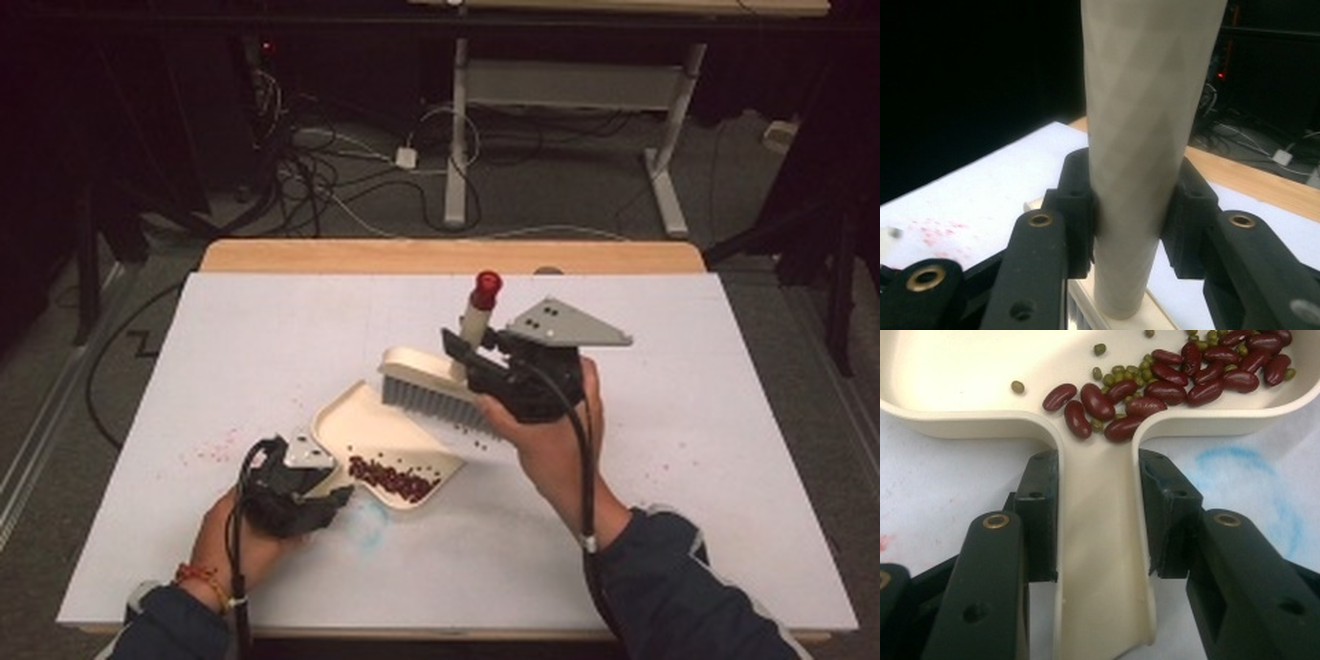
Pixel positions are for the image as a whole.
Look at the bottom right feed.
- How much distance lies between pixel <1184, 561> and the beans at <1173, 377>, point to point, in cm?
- Estimated: 7.2 cm.
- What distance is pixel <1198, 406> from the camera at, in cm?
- I'd estimate 11.6 cm.
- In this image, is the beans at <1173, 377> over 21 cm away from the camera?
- no
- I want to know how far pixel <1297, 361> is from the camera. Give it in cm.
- Maybe 12.0 cm.
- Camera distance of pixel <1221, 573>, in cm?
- Looks like 5.7 cm.
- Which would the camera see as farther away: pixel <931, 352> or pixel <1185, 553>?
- Pixel <931, 352> is deeper.
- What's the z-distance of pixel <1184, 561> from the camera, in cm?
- Roughly 7.5 cm from the viewpoint.
